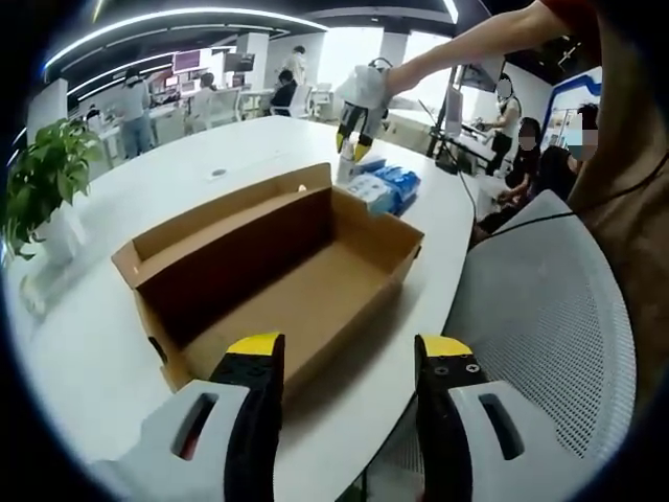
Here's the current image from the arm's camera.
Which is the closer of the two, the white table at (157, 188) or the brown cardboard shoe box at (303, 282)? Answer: the brown cardboard shoe box
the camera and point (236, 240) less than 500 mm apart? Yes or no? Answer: yes
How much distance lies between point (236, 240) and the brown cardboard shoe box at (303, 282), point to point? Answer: 10.6 cm
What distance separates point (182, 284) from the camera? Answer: 18.1 cm
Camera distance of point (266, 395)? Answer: 6.3 cm
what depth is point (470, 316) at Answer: 24.4 cm
